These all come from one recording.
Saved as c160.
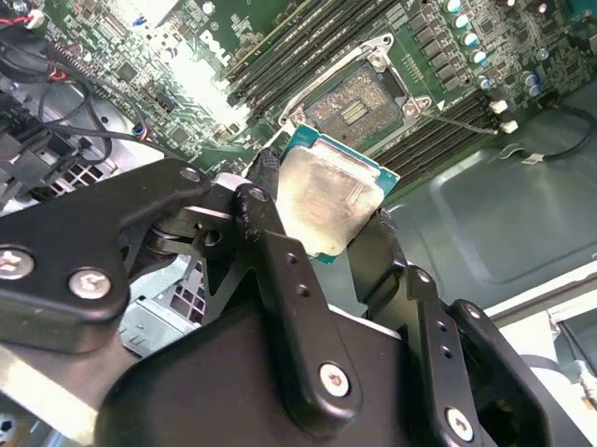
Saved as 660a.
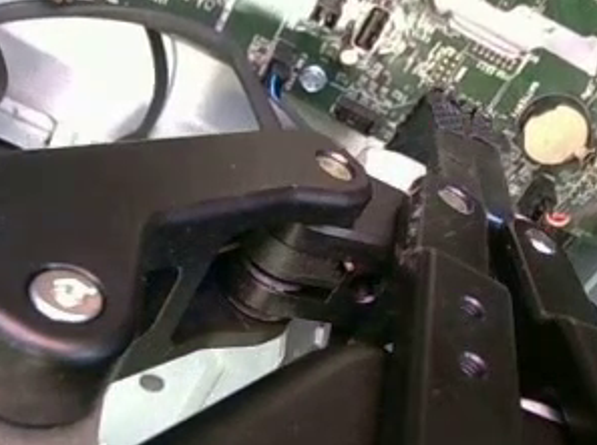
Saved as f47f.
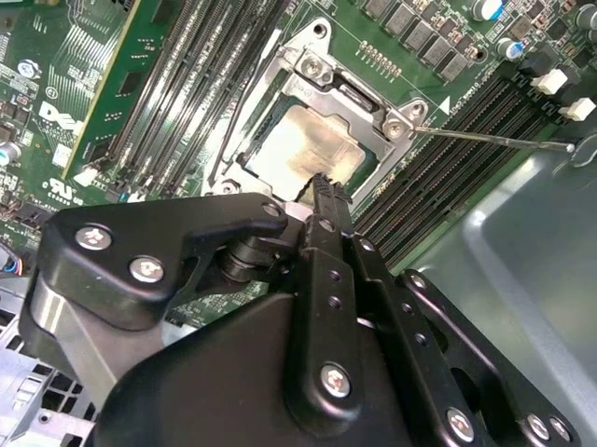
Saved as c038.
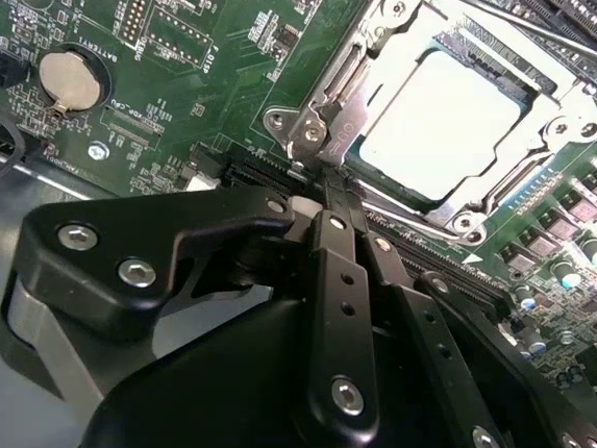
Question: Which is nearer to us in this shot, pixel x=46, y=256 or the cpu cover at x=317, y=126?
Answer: pixel x=46, y=256

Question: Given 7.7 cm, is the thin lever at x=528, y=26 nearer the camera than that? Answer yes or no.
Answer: no

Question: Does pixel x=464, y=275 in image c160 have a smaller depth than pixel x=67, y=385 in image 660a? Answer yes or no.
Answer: no

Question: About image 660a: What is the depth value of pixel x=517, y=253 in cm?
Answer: about 12.0 cm

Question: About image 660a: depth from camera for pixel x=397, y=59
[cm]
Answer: about 22.9 cm

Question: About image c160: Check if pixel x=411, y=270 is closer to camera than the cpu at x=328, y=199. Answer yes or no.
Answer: yes

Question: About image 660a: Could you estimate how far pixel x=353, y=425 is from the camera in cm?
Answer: about 7.6 cm

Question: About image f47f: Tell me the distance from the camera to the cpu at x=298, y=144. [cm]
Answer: about 16.9 cm

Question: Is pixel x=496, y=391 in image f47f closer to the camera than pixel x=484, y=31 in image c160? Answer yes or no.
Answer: yes

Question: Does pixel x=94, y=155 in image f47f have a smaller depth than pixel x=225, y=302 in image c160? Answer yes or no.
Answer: no

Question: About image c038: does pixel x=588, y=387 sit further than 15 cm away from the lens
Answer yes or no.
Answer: yes

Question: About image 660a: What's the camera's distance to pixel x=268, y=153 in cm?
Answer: about 11.1 cm

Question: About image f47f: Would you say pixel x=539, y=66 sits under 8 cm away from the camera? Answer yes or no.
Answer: no

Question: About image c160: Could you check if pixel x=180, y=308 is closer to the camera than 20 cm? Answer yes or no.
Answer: no

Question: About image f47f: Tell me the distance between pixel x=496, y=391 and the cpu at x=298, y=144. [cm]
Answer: about 12.1 cm

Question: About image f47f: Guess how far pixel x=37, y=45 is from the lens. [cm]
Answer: about 15.1 cm

